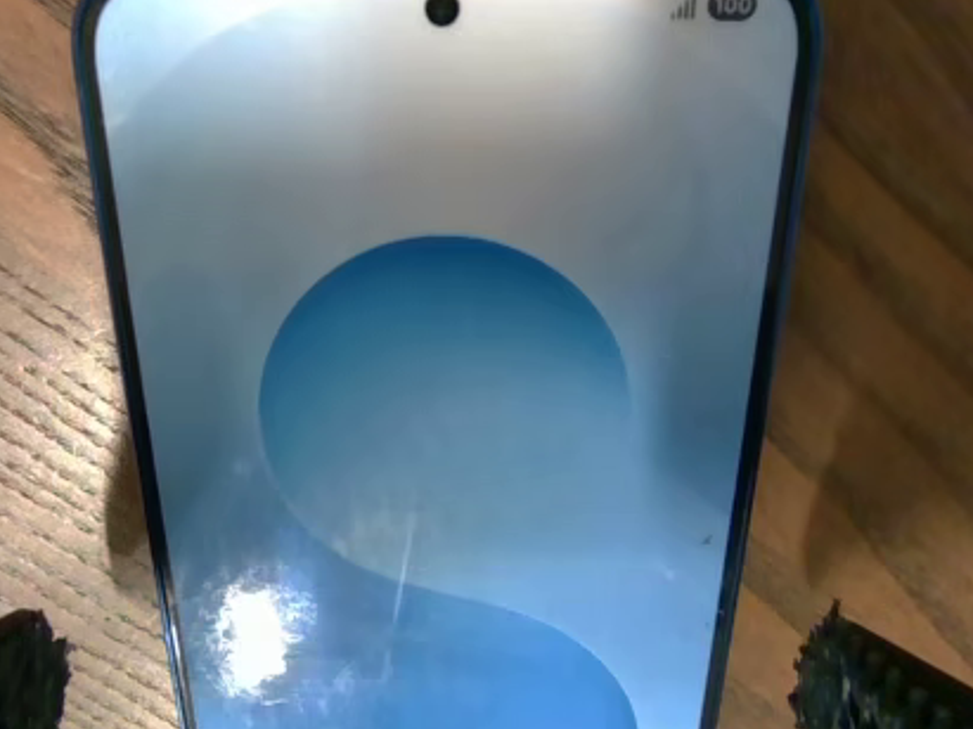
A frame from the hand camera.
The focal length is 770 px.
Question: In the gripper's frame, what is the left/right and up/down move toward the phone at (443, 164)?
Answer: 0.2 cm right, then 5.8 cm up

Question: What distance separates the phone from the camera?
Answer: About 8.1 cm

